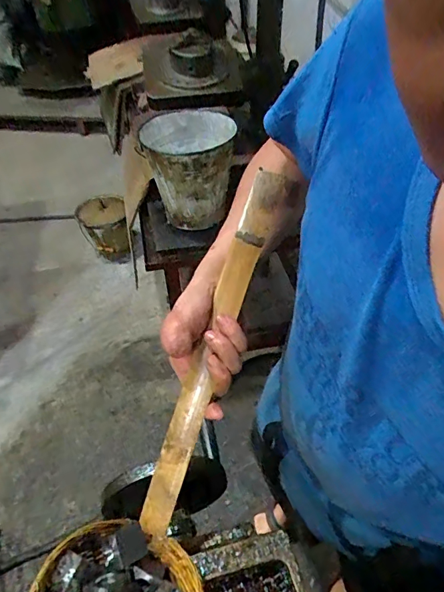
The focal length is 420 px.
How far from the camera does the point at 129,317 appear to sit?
1814 millimetres

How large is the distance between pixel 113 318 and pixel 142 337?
0.579 ft

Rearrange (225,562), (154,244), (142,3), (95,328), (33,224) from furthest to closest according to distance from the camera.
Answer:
(33,224)
(142,3)
(95,328)
(154,244)
(225,562)

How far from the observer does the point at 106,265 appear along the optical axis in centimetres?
206.1

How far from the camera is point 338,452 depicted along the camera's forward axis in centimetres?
37.0

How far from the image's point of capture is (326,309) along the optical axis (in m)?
0.316

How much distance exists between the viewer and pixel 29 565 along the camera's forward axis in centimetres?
117.9

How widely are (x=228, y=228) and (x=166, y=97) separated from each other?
0.832m

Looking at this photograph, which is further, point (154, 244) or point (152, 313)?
point (152, 313)

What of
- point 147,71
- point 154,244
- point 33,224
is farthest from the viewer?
point 33,224

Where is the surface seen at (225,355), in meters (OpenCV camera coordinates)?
(0.003, 0.054, 0.385)

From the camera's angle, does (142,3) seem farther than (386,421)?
Yes

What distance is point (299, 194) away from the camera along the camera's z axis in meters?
0.472

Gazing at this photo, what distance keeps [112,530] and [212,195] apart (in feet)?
2.760

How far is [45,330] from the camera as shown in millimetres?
1802

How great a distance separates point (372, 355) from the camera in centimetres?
28.8

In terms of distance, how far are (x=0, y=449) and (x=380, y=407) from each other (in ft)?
4.855

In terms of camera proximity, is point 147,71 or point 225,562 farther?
point 147,71

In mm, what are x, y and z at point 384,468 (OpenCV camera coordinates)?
(130, 138, 340)

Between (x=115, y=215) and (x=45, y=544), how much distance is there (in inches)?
51.66

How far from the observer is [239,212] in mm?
463

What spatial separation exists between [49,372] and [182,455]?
4.657 ft

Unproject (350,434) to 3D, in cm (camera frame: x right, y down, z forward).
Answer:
(10.5, 11.3, 34.7)
